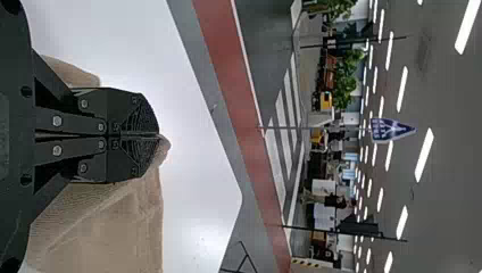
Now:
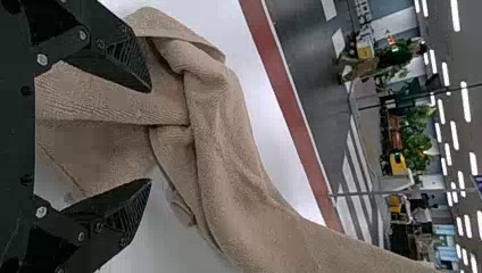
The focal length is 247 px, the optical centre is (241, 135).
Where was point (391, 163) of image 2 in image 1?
[321, 100]
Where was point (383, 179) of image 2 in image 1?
[311, 114]
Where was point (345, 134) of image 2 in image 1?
[283, 72]
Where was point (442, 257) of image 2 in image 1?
[344, 177]
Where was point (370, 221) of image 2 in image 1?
[293, 150]
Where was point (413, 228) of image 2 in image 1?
[327, 155]
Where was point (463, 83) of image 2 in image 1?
[391, 34]
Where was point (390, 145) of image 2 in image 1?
[323, 83]
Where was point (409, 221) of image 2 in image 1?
[325, 150]
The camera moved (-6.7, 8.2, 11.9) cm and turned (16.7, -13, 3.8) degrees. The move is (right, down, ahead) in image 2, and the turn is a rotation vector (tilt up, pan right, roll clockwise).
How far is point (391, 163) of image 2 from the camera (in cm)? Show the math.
Match in image 1: (321, 100)
Lens distortion: small
With the camera's turn undone = (321, 100) rotated by (-16.7, 13, -3.8) degrees = (389, 165)
Parallax in x = 389 − 391 = -2 px, too small to triangulate
Estimated depth ≈ 831.3 cm
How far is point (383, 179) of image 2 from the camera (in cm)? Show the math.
Match in image 1: (311, 114)
Lens distortion: small
With the camera's turn undone = (311, 114) rotated by (-16.7, 13, -3.8) degrees = (380, 181)
Parallax in x = 380 − 383 = -3 px, too small to triangulate
Estimated depth ≈ 704.7 cm
